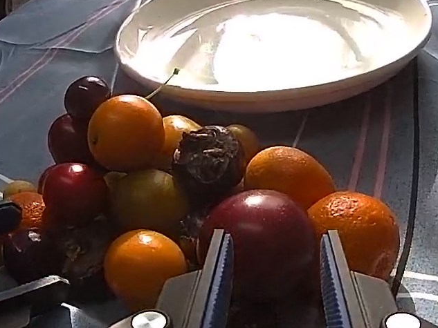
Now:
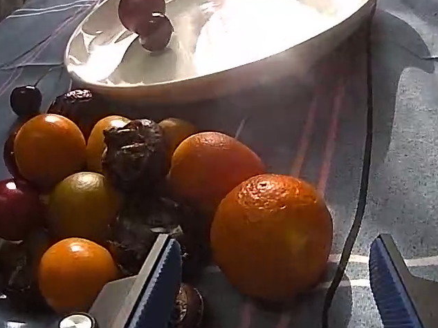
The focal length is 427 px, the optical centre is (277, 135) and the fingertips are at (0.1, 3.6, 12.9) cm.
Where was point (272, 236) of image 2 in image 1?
[358, 249]
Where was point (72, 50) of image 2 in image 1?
[123, 41]
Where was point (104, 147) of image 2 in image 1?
[176, 147]
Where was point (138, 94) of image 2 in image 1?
[197, 97]
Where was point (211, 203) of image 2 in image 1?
[293, 213]
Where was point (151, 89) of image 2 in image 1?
[212, 94]
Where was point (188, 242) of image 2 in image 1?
[258, 244]
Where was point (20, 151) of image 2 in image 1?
[96, 138]
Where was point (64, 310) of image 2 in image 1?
[129, 302]
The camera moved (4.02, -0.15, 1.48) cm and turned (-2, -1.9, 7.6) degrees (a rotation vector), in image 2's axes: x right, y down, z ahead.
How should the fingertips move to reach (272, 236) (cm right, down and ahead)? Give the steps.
Match in image 1: (358, 249)
Lens distortion: small
With the camera's turn undone = (358, 249) rotated by (2, 1.9, -7.6) degrees = (385, 221)
Shift in x = 385 - 272 = 113 px
Pixels from centre = 385 - 277 = 108 px
Depth = (focal length * move right - pixels from centre * move ahead) / shift = (427 * 4.02 - 108 * 1.48) / 113 = (1716.54 - 159.84) / 113 = 1556.7 / 113 = 13.8 cm
Right of the camera = (x - centre x) * depth / focal length = (272 - 277) * 13.8 / 427 = -0.2 cm
Down from the camera = (y - centre y) * depth / focal length = (236 - 135) * 13.8 / 427 = 3.3 cm
From the fingertips = (right, down, depth) - fingertips = (-0.2, 3.3, 13.8) - (0.1, 3.6, 12.9) = (-0.3, -0.3, 0.9) cm
Would the fingertips close on that exact spot? maybe
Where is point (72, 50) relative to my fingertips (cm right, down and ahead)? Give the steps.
Match in image 1: (123, 41)
Lens distortion: too large to triangulate
Estimated depth ≈ 30.5 cm
Right of the camera ≈ -16.2 cm
Down from the camera ≈ -6.8 cm
From the fingertips = (right, down, depth) - fingertips = (-16.2, -6.8, 30.5) - (0.1, 3.6, 12.9) = (-16.3, -10.4, 17.6) cm
Would the fingertips close on that exact spot? no
